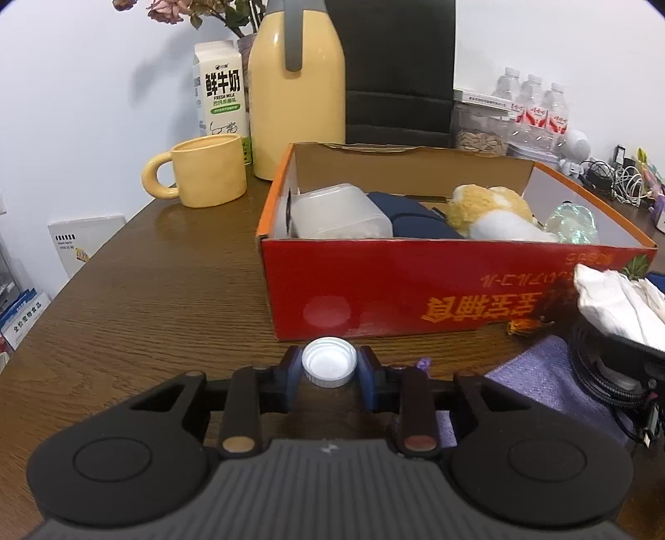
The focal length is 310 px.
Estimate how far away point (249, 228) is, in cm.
30.8
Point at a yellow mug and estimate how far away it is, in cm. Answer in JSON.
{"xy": [207, 175], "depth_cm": 33.4}
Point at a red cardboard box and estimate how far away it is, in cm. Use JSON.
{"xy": [415, 299], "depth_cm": 16.5}
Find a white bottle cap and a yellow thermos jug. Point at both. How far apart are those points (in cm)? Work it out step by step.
White bottle cap: at (328, 367), depth ≈ 15.4 cm
Yellow thermos jug: at (297, 91), depth ≈ 34.0 cm
Offset across the image ≈ 28.3 cm
Depth offset = 34.0 − 15.4 = 18.6 cm
Distance = √(offset across the image² + depth offset²) = √(28.3² + 18.6²) = 33.9 cm
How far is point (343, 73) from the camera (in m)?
0.366
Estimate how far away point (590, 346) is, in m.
0.149
